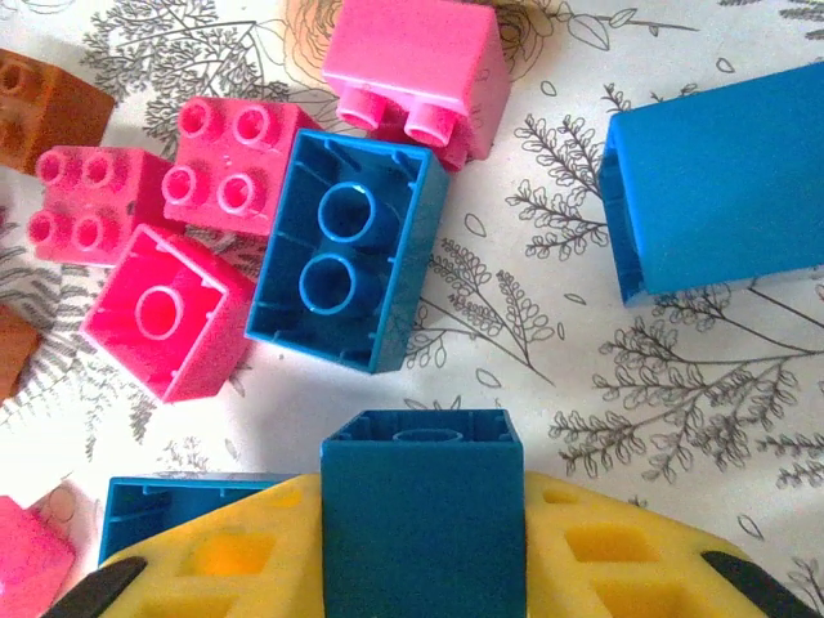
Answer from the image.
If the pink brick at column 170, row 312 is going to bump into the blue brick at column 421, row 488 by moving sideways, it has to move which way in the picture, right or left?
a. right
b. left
a
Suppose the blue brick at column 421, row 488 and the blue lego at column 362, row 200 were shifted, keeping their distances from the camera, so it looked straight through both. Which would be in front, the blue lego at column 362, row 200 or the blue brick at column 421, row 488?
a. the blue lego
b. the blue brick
b
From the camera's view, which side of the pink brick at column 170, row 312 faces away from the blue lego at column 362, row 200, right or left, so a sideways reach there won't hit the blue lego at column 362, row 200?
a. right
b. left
b
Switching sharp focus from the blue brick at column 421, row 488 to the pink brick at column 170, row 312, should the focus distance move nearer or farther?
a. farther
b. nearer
a
